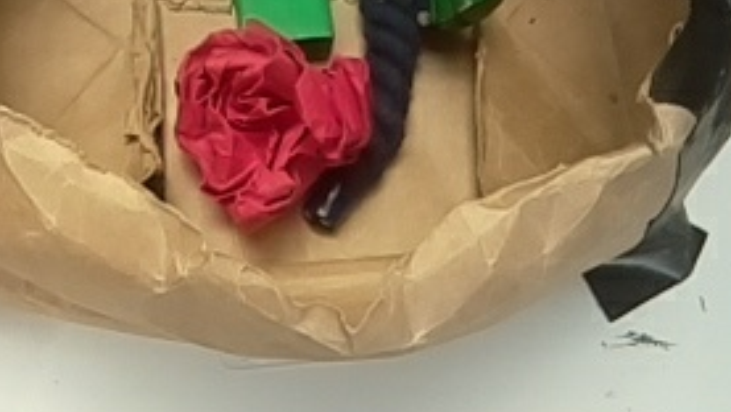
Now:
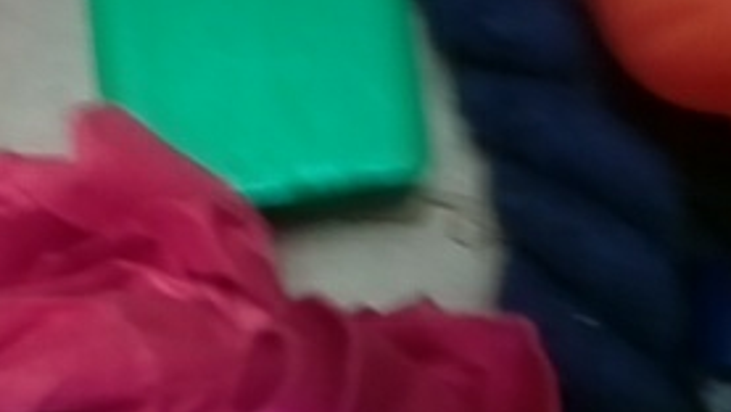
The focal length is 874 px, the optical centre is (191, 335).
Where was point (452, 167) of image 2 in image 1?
out of view
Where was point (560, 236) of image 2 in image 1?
out of view
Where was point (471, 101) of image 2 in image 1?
out of view
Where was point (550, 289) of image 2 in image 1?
out of view
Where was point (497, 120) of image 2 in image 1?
out of view
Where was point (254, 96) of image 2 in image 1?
out of view
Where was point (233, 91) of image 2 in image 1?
out of view
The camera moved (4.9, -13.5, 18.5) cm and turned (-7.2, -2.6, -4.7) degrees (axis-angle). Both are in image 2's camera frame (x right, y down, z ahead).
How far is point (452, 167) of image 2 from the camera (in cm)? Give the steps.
In image 1: out of view, so can't triangulate
Estimated depth ≈ 9.2 cm
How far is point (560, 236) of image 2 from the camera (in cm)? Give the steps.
In image 1: out of view, so can't triangulate
Estimated depth ≈ 7.8 cm
